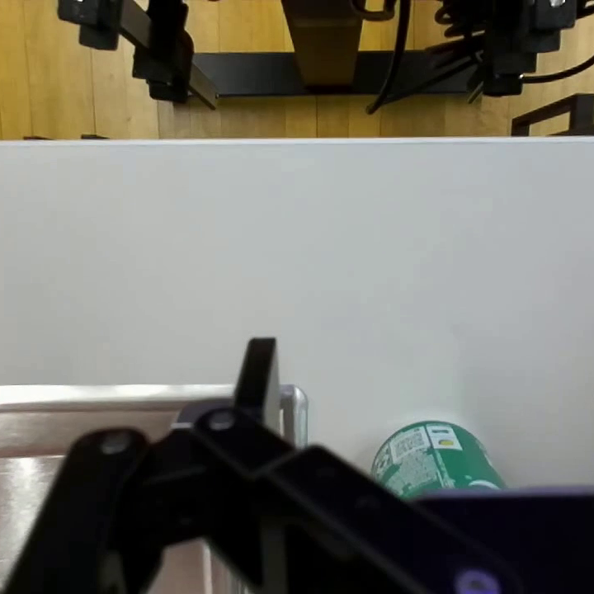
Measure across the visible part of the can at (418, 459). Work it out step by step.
Physical size ≈ 5.0 cm
Endpoints: (372, 464), (485, 452)
Apparent size = √((485 - 372)² + (464 - 452)²) = 114 px
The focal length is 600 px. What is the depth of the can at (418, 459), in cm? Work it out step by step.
Depth = focal length · physical size / apparent size = 600 · 5.0 / 114 = 26.3 cm
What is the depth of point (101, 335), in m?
0.276
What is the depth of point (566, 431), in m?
0.282
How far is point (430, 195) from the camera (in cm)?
26.5
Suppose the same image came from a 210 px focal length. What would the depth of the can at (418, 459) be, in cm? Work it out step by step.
Depth = focal length · physical size / apparent size = 210 · 5.0 / 114 = 9.2 cm
